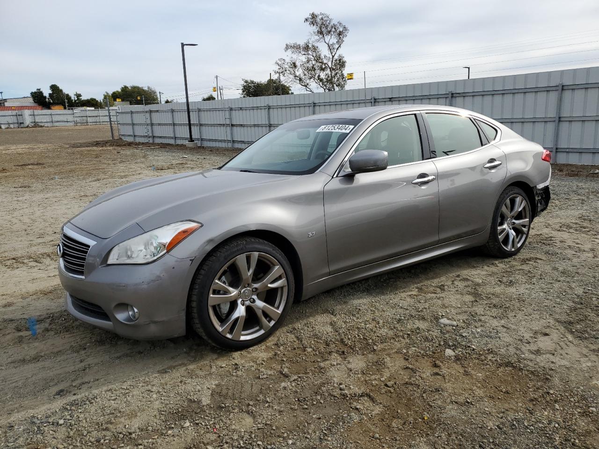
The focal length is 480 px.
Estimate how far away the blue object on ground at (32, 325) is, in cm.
380.3
